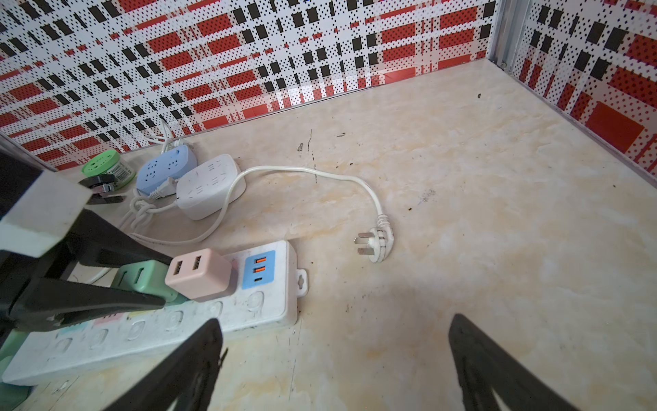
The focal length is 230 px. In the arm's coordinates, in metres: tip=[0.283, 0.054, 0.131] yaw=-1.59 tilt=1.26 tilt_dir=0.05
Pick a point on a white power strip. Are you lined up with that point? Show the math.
White power strip: pixel (99, 344)
Where the gripper would land if lowered straight down: (367, 386)
Offset right in the image ≈ -0.255 m
Offset up in the image ≈ 0.037 m
Image right, in the arm's axes = (cos(yaw), sin(yaw)) = (cos(-1.59), sin(-1.59)) = (-0.019, -1.000)
Image up, in the arm's axes = (-sin(yaw), cos(yaw)) = (1.000, -0.019)
Move = offset right * image right + offset up * image up = -0.255 * (-0.019, -1.000) + 0.037 * (1.000, -0.019) = (0.042, 0.254) m
Goal = tip + move = (0.283, 0.054) + (0.042, 0.254) = (0.325, 0.308) m
Length of the move = sqrt(0.042^2 + 0.254^2) = 0.257 m
Lined up (within 0.02 m)? 0.257 >= 0.02, so no
